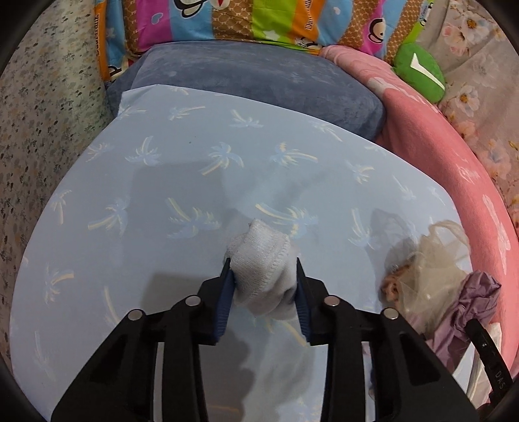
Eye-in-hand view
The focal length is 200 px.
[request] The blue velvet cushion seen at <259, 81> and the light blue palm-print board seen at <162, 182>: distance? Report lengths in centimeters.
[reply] About 31.6 cm.
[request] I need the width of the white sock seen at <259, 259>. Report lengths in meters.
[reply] Something like 0.034 m.
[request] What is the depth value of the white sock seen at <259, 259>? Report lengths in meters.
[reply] Approximately 0.097 m.
